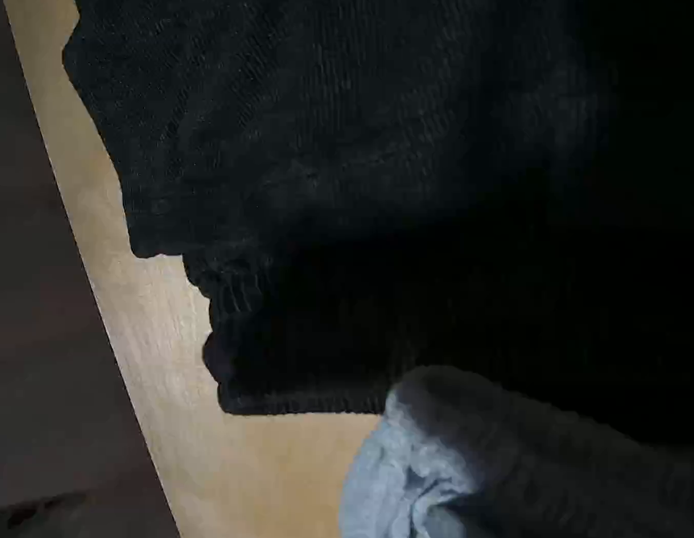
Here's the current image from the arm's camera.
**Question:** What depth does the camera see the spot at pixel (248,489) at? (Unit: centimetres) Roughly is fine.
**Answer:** 23 centimetres.

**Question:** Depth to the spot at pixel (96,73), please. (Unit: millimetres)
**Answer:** The depth is 168 millimetres.

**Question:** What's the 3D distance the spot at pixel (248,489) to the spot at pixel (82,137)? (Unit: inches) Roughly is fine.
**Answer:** Roughly 8 inches in a straight line.

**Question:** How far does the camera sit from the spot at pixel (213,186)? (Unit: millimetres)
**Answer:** Roughly 157 millimetres from the viewpoint.

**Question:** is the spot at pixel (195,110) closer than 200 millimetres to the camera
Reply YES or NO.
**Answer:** YES

